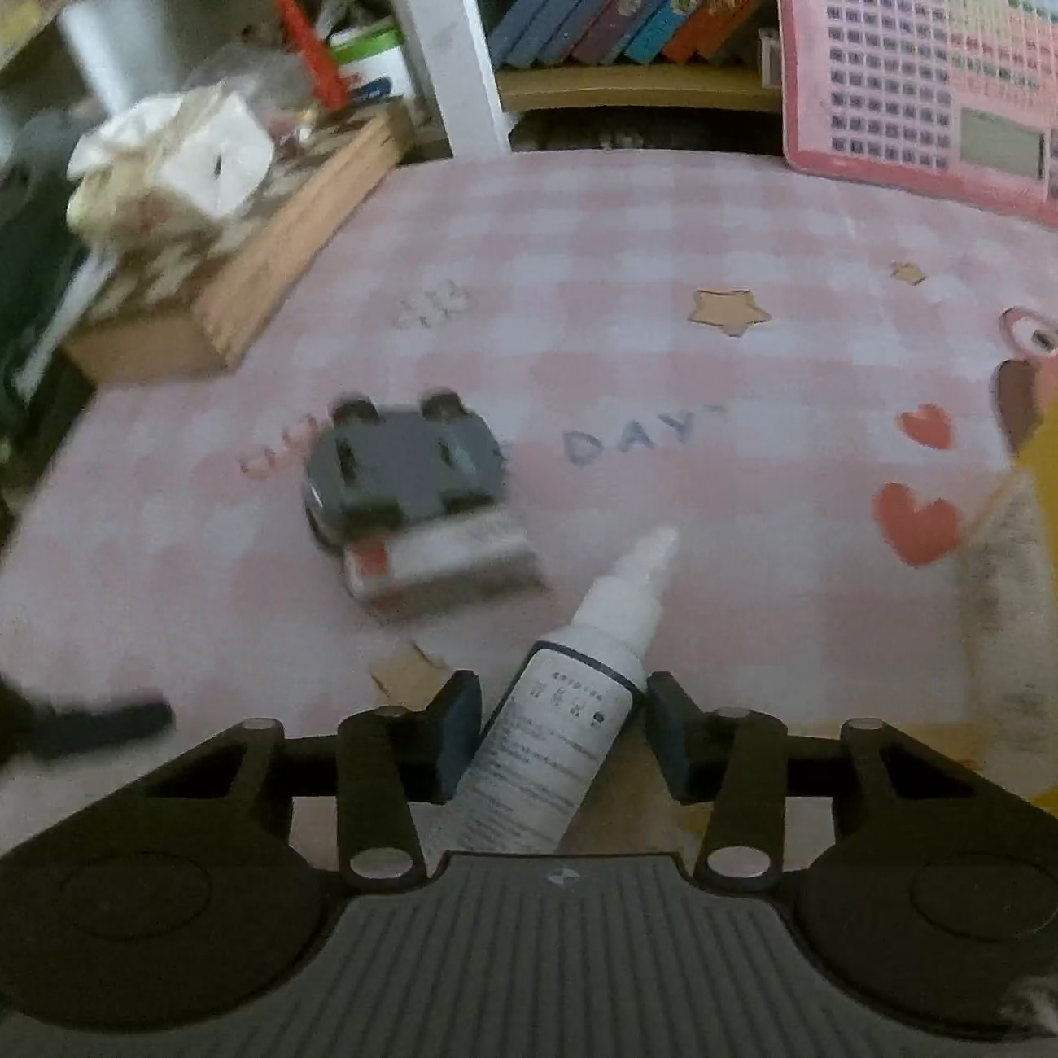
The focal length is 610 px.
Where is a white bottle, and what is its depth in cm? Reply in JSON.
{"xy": [563, 710], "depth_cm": 12.5}
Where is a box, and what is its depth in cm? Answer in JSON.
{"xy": [179, 310], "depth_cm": 24.9}
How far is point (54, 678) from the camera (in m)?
0.203
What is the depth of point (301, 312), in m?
0.302
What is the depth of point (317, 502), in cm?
16.6
